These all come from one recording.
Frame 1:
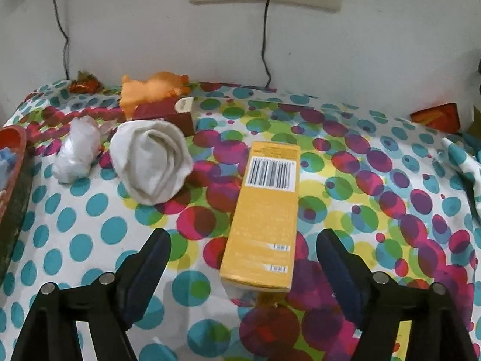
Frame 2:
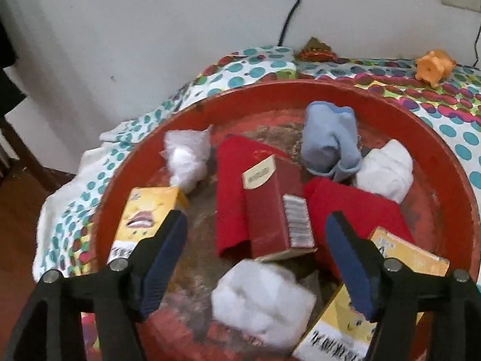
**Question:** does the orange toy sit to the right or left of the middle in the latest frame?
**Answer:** right

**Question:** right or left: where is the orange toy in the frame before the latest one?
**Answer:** left

